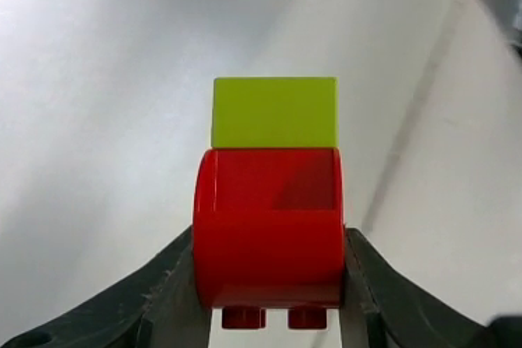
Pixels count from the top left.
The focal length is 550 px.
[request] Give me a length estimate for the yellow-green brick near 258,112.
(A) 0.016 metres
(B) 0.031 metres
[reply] (B) 0.031 metres
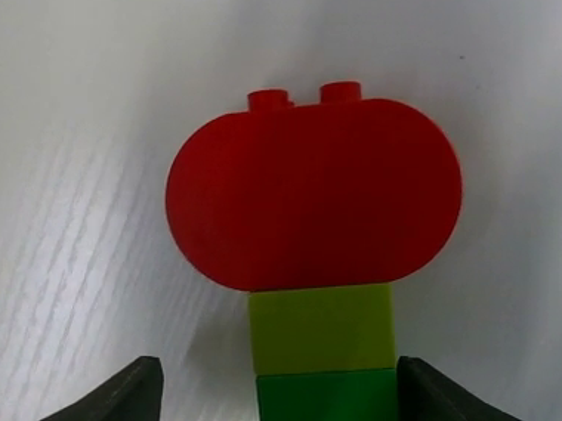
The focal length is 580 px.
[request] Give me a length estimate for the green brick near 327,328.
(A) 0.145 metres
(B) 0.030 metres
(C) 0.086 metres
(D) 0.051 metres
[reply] (B) 0.030 metres
